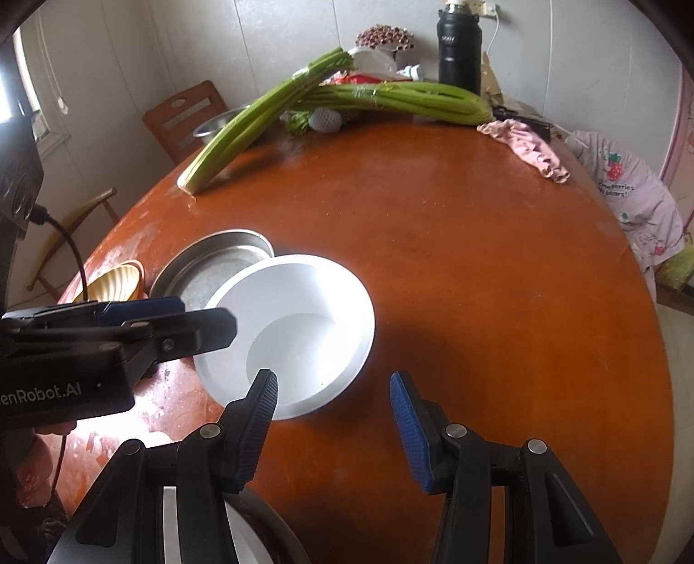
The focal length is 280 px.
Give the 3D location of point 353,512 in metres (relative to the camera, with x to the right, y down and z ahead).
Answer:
(0.006, 0.134, 0.124)

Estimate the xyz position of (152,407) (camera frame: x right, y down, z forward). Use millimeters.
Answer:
(-160, 101, 174)

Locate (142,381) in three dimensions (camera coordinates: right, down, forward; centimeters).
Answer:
(-18.2, 8.5, 19.0)

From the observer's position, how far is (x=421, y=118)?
0.49 meters

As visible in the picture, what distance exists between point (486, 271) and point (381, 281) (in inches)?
3.84

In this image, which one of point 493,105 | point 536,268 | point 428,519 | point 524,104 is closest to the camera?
point 428,519

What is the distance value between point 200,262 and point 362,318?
0.21m

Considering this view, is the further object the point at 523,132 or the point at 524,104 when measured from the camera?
the point at 524,104

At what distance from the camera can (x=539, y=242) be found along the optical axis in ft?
0.81

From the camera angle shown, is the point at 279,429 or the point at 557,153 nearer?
the point at 279,429

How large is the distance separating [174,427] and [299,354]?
117 mm

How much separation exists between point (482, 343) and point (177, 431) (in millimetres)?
239

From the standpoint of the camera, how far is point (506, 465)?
61mm

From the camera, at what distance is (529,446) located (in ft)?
0.20

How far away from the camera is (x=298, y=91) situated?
40.6cm

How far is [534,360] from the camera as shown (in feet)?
0.56

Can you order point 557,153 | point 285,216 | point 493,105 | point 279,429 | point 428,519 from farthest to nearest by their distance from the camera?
1. point 493,105
2. point 557,153
3. point 285,216
4. point 279,429
5. point 428,519

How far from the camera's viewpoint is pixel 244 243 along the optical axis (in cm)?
27.2

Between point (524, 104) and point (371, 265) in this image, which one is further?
point (524, 104)

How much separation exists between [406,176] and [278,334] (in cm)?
25.7

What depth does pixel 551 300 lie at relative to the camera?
203 mm

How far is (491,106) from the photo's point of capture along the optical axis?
48.0cm

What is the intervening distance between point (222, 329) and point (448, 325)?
157mm
